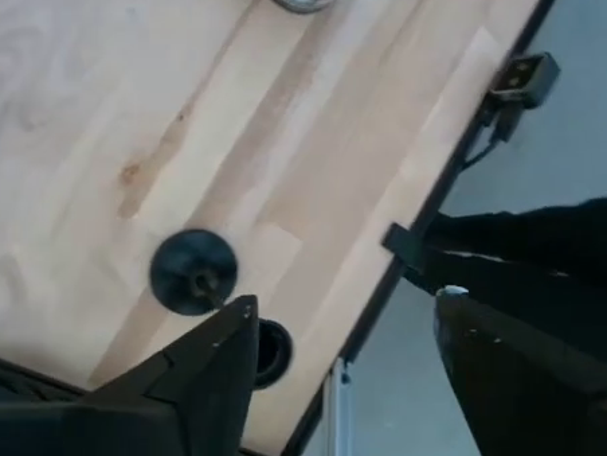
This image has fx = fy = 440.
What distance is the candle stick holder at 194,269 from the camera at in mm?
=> 338
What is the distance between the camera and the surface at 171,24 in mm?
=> 318
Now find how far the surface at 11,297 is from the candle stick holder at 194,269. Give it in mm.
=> 125
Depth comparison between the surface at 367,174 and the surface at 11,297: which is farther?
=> surface at 367,174
